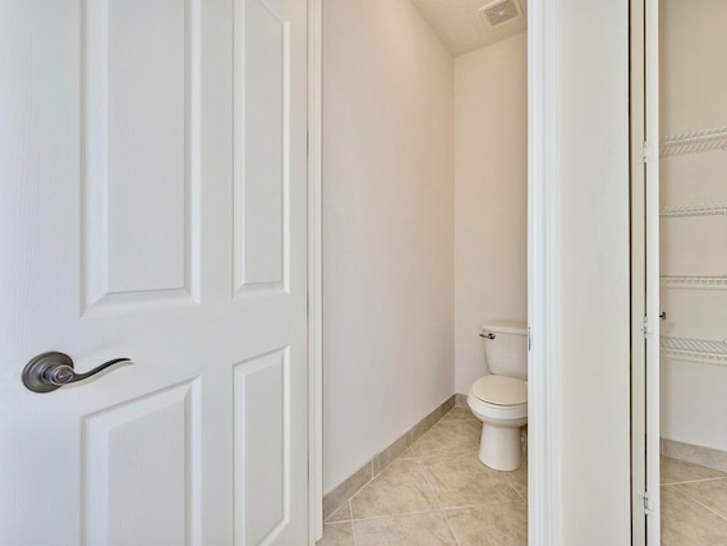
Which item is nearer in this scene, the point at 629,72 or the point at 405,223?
the point at 629,72

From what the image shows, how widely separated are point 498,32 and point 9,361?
3021mm

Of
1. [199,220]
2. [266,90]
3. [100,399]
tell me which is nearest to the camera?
[100,399]

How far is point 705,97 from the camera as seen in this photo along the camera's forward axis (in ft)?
5.60

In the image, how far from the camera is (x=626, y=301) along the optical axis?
1.02m

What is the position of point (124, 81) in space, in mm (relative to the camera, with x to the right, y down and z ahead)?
(-523, -421, 780)

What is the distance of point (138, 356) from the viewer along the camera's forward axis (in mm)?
810

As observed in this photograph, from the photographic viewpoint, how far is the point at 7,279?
0.62 metres

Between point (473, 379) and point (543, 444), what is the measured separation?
5.31ft

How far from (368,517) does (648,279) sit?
1.44m

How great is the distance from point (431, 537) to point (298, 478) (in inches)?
24.4

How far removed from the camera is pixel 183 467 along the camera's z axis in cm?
90

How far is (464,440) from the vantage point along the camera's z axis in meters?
2.19

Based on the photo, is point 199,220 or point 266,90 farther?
point 266,90

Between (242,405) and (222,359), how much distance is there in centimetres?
17

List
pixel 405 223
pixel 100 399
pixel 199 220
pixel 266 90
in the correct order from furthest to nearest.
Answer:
pixel 405 223, pixel 266 90, pixel 199 220, pixel 100 399

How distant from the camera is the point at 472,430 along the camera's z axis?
7.57 ft

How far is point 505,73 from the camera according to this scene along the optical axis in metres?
2.52

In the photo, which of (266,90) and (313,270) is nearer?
(266,90)

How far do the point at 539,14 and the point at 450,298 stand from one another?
1.92 metres

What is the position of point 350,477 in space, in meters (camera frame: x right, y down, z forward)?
(-0.06, 0.99, 1.68)

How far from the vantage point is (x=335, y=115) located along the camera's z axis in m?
1.62

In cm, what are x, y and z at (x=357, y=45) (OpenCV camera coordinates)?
(-3, -114, 175)
